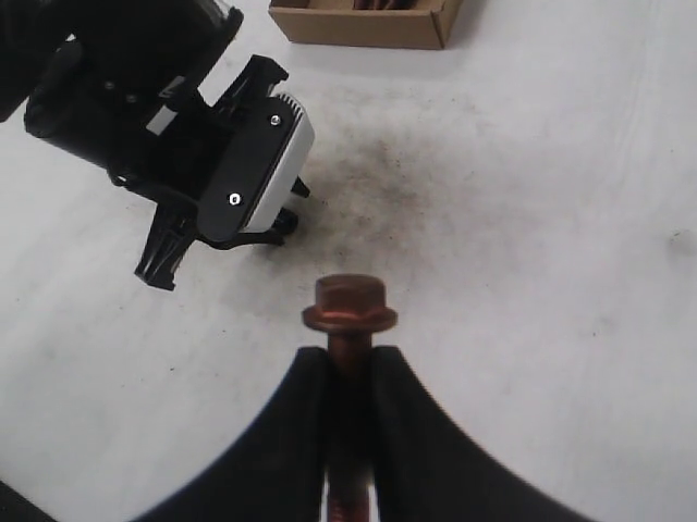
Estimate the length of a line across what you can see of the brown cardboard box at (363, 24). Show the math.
Real size ≈ 15.4 cm
Opposite edges: (278, 24), (452, 24)
Size in the image = 452 − 278 = 174 px
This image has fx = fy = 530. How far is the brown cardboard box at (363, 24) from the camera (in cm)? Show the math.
Depth = focal length × real size / size in the image = 530 × 15.4 / 174 = 46.9 cm
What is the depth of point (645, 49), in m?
0.370
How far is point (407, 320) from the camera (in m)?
0.352
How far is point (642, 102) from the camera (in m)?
0.356
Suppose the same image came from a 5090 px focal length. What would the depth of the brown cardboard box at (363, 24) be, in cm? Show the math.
Depth = focal length × real size / size in the image = 5090 × 15.4 / 174 = 450.5 cm
